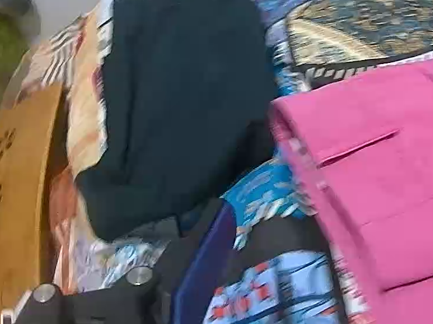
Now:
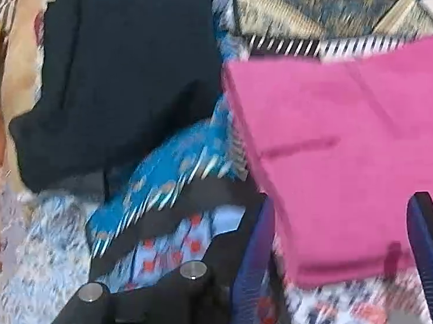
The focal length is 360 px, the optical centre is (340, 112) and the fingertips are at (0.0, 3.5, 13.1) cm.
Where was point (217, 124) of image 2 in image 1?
[280, 163]
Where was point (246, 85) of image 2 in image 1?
[302, 115]
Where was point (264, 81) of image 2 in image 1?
[320, 109]
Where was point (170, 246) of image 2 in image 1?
[238, 292]
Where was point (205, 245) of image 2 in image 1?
[272, 290]
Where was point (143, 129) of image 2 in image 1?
[208, 174]
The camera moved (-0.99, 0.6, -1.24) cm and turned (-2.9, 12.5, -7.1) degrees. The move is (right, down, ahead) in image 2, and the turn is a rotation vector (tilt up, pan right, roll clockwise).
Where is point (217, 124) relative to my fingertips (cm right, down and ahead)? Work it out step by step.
In image 1: (280, 163)
Lens distortion: too large to triangulate
Estimated depth ≈ 25.1 cm
Right of the camera ≈ -8.9 cm
Down from the camera ≈ 0.8 cm
From the fingertips = (right, down, depth) - fingertips = (-8.9, 0.8, 25.1) - (0.0, 3.5, 13.1) = (-8.9, -2.7, 12.0) cm
Would the fingertips close on that exact spot? no
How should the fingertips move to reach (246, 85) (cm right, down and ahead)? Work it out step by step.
In image 1: (302, 115)
Lens distortion: too large to triangulate
Estimated depth ≈ 24.7 cm
Right of the camera ≈ -6.6 cm
Down from the camera ≈ -1.9 cm
From the fingertips = (right, down, depth) - fingertips = (-6.6, -1.9, 24.7) - (0.0, 3.5, 13.1) = (-6.6, -5.4, 11.6) cm
Would the fingertips close on that exact spot? no
